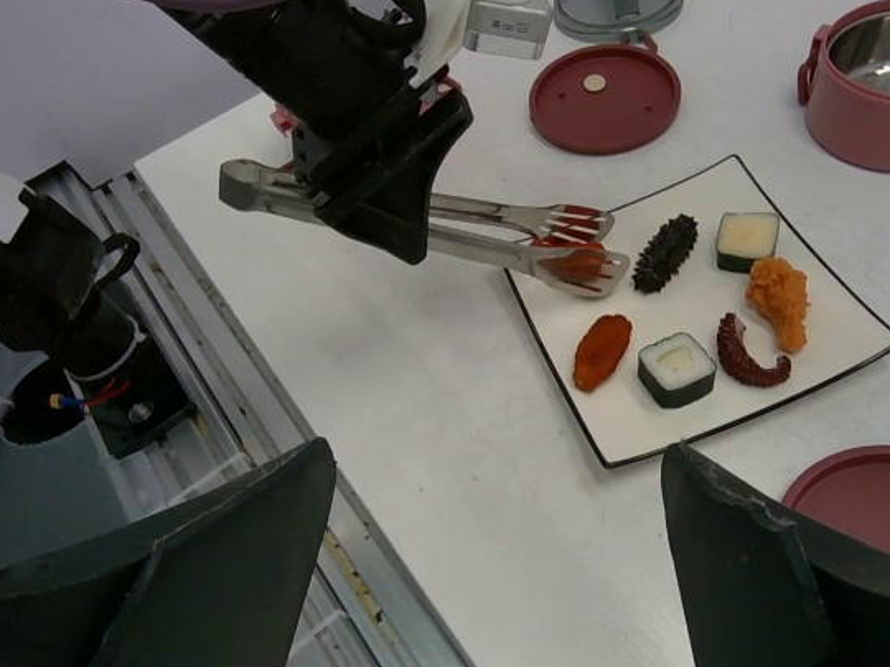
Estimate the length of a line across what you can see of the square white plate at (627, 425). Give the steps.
True size ≈ 21.6 cm
Opposite edges: (557, 379), (813, 251)
Size in the image = √((813 − 557)² + (379 − 251)²) = 286 px
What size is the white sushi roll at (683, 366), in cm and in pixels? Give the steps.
True size ≈ 4.5 cm
Opposite edges: (645, 386), (707, 355)
Size in the image = √((707 − 645)² + (386 − 355)²) = 69 px
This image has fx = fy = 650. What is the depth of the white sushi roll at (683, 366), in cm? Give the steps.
Depth = focal length × true size ÷ size in the image = 650 × 4.5 ÷ 69 = 42.4 cm
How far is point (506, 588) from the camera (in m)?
0.394
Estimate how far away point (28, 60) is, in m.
0.638
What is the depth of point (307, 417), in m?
0.486
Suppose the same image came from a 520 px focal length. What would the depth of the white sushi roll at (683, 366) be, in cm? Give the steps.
Depth = focal length × true size ÷ size in the image = 520 × 4.5 ÷ 69 = 33.9 cm
